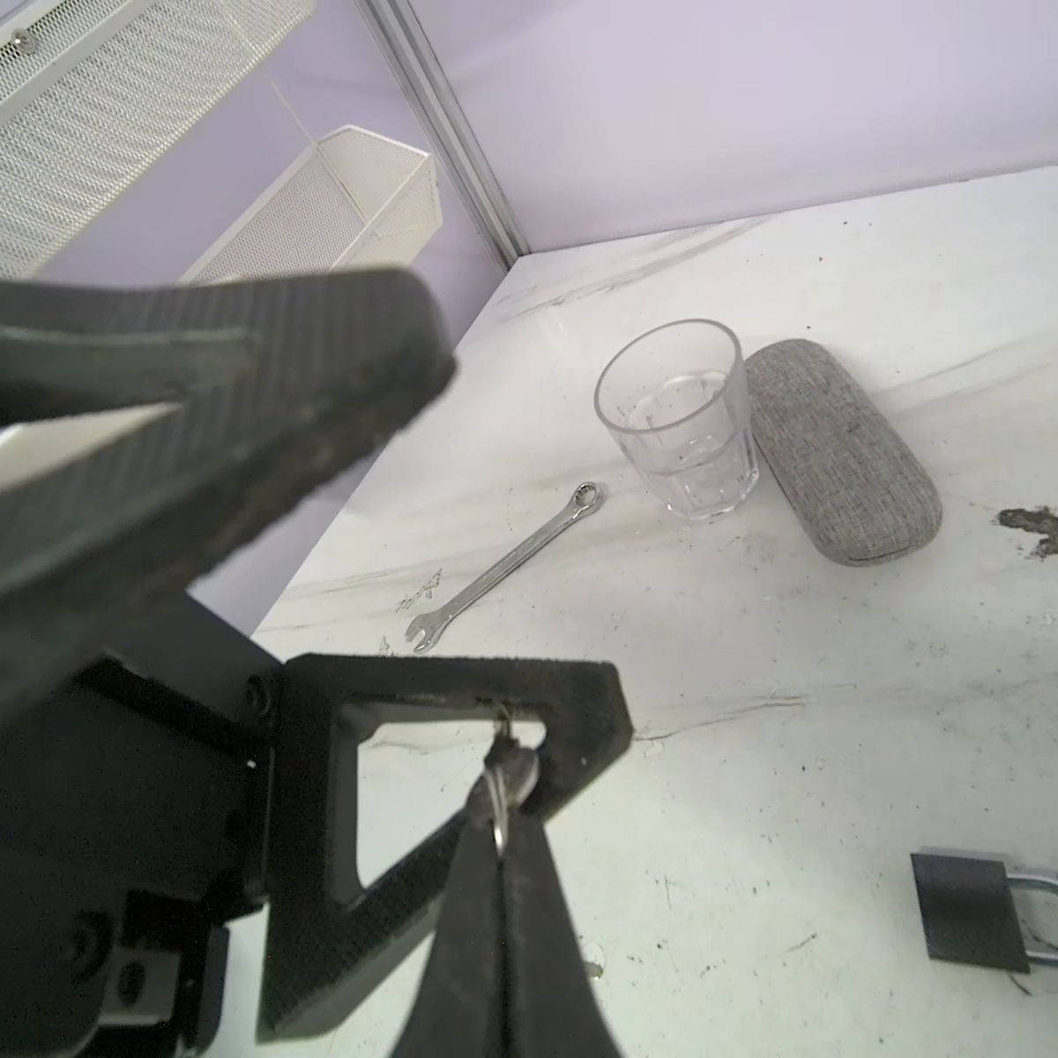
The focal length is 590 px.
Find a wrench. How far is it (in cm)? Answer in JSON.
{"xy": [428, 626], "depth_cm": 44.3}
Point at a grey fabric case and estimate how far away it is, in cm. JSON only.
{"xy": [857, 487], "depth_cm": 29.6}
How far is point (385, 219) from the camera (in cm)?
47.2
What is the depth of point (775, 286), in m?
0.46
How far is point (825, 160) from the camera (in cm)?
49.4
